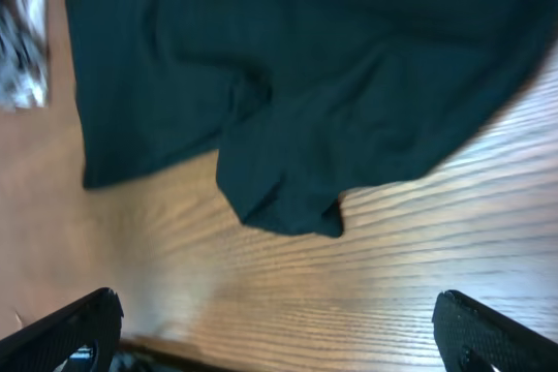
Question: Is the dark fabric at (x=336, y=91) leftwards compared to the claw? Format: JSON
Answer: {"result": false}

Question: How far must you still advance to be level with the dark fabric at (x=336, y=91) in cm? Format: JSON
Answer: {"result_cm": 19.4}

